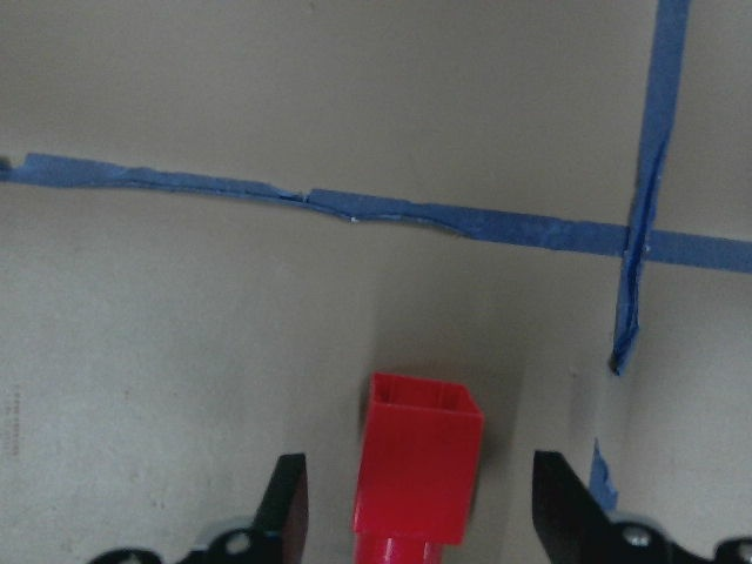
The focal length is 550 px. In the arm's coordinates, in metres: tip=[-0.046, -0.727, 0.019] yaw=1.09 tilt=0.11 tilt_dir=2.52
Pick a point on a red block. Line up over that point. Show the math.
Red block: pixel (420, 471)
Spot straight below the gripper: (418, 478)
Gap right in the image ≈ -0.001 m
Gap up in the image ≈ 0.007 m
Image right, in the arm's axes = (cos(yaw), sin(yaw)) = (cos(1.09), sin(1.09)) = (0.462, 0.887)
Image up, in the arm's axes = (-sin(yaw), cos(yaw)) = (-0.887, 0.462)
Move = gap right × image right + gap up × image up = -0.001 × (0.462, 0.887) + 0.007 × (-0.887, 0.462) = (-0.007, 0.002) m
Goal = tip + move = (-0.046, -0.727) + (-0.007, 0.002) = (-0.053, -0.725) m
Length of the move = √((-0.007)² + 0.002²) = 0.007 m
Lined up before the move (within 0.02 m)? 0.007 < 0.02, so yes
